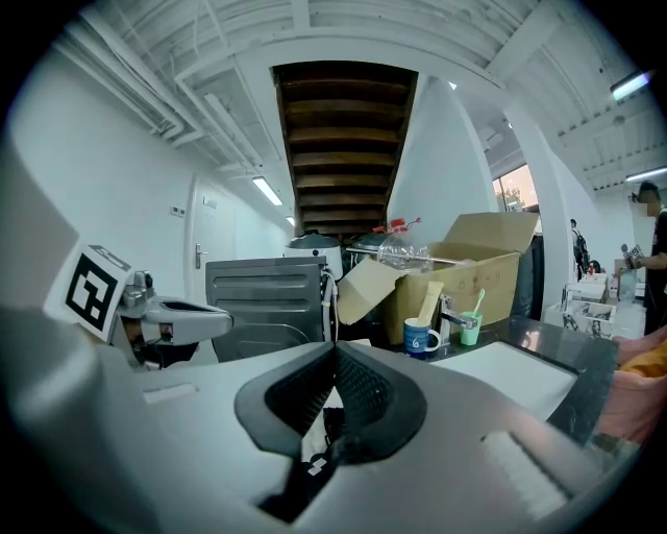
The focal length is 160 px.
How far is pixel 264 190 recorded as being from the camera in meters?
2.65

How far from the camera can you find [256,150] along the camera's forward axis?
1719 millimetres

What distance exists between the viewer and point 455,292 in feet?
1.42

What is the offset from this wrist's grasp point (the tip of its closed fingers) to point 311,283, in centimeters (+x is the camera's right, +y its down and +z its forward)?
(-8.6, 1.8, 46.2)

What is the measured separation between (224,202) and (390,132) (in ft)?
8.57

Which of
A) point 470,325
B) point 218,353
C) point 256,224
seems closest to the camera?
point 470,325

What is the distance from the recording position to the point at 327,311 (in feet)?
1.89

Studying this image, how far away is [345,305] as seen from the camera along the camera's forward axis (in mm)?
565

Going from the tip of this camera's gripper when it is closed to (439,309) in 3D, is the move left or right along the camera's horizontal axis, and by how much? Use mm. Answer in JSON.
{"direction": "right", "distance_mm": 310}

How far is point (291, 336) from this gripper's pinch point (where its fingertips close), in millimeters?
541

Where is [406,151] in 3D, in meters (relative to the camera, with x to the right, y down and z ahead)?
(0.823, -1.310, 1.517)

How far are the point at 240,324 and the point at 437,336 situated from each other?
2.261ft

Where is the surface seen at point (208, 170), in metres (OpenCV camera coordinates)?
(-1.873, -1.371, 1.725)

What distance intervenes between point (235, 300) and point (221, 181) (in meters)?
2.57

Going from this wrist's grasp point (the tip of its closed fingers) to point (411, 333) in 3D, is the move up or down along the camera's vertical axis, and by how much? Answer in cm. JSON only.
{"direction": "down", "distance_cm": 13.1}

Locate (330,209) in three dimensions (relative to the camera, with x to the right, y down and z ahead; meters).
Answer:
(-0.080, -0.784, 2.176)

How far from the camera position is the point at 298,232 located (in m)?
2.30

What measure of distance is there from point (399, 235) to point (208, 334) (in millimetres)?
685

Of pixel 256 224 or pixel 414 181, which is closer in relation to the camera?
pixel 414 181

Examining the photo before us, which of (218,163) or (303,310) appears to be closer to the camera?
(303,310)

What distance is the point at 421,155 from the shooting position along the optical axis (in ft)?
4.18

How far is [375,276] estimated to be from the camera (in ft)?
1.88

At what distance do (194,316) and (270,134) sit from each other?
83.98 inches

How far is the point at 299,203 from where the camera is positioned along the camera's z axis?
1.98 m

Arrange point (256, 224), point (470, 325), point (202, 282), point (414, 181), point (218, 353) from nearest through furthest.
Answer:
point (470, 325) < point (218, 353) < point (414, 181) < point (202, 282) < point (256, 224)

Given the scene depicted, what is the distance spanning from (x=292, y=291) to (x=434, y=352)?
50.6 cm

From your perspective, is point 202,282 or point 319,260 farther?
point 202,282
